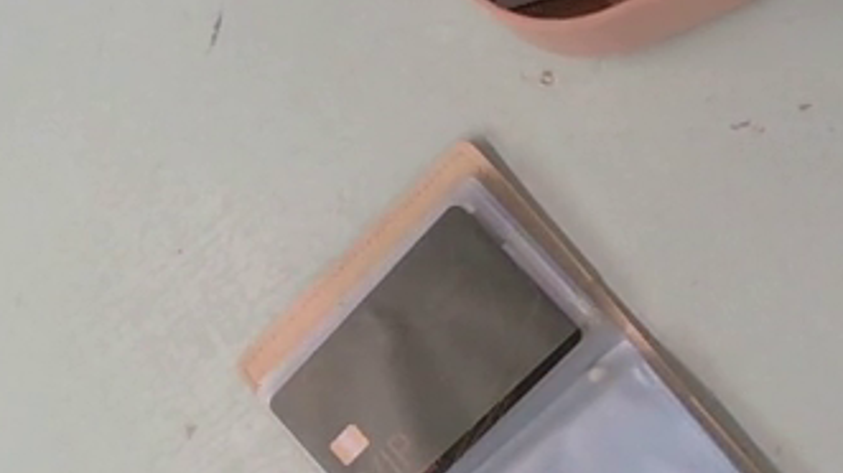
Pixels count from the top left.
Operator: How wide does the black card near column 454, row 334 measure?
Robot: 5cm
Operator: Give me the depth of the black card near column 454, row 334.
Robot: 32cm
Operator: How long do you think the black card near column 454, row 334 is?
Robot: 9cm
